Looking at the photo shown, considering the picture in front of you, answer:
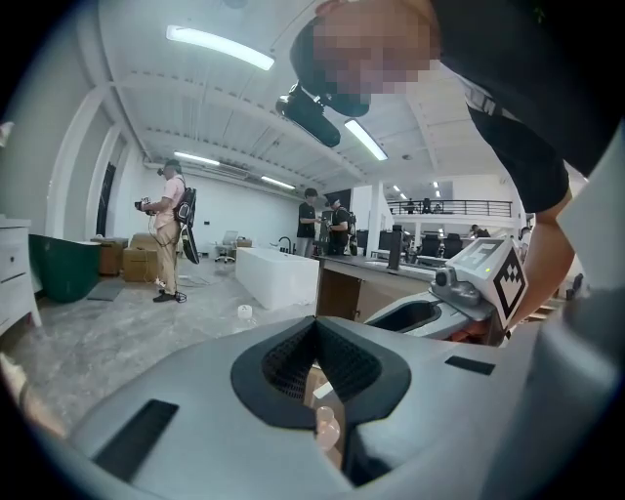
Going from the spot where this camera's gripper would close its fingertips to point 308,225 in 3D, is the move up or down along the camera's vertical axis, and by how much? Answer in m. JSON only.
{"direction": "up", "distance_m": 0.504}

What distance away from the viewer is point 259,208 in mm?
5279

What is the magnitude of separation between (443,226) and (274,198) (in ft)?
35.14

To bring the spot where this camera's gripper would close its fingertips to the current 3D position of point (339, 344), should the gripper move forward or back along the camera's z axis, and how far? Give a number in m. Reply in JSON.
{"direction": "back", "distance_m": 0.041}

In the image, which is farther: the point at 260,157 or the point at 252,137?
the point at 260,157

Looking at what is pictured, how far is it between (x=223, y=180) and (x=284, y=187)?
2166 mm

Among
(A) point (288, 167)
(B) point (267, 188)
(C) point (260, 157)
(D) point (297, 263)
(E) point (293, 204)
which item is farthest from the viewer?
(E) point (293, 204)

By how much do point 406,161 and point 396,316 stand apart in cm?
413.6

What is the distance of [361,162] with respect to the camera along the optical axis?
3.46 meters

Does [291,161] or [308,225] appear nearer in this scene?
[308,225]

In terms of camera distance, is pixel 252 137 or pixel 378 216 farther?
pixel 378 216

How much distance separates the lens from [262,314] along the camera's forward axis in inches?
58.58

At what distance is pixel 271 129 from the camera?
2485 millimetres

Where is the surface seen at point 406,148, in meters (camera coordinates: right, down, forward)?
(1.970, -2.094, 2.483)

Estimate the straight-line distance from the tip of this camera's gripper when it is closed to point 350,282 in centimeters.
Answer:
98.0

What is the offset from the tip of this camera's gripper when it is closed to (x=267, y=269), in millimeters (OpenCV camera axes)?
(-562, 206, 1574)

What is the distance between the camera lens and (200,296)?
5.207 feet

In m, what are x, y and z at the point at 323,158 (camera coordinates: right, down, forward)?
(0.254, -2.324, 3.518)

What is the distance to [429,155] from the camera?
96.75 inches

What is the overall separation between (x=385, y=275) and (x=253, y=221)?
541.0 cm

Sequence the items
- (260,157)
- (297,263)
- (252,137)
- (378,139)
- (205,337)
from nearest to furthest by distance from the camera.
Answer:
1. (205,337)
2. (297,263)
3. (378,139)
4. (252,137)
5. (260,157)

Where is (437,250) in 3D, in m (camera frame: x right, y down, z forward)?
(3.394, 0.091, 3.340)

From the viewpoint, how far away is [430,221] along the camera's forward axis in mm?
7881

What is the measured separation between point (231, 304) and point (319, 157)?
375.2 cm

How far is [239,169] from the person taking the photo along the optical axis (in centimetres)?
383.6

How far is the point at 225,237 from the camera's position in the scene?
13.496 ft

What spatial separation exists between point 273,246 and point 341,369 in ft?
19.42
